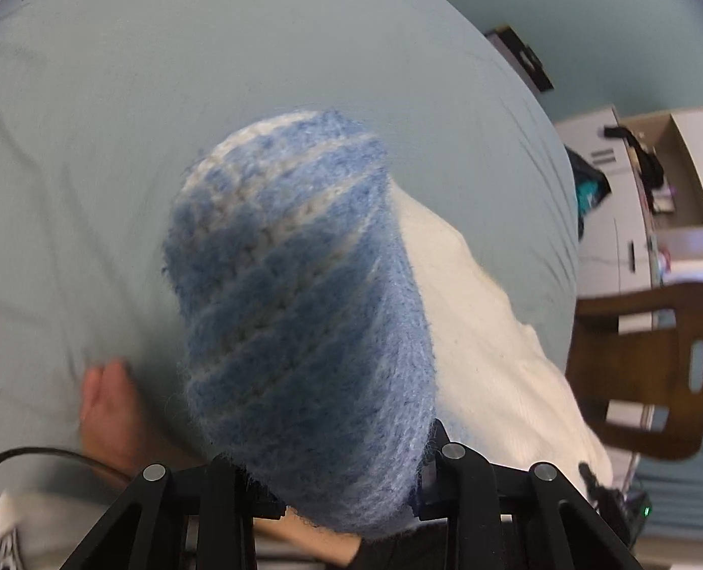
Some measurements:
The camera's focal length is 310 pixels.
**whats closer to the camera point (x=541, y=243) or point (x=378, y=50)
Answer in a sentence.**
Pretty sure it's point (x=378, y=50).

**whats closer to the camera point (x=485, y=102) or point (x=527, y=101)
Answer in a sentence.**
Pretty sure it's point (x=485, y=102).

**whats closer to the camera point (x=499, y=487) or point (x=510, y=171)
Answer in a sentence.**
Pretty sure it's point (x=499, y=487).

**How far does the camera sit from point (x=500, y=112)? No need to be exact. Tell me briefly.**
About 494 mm.

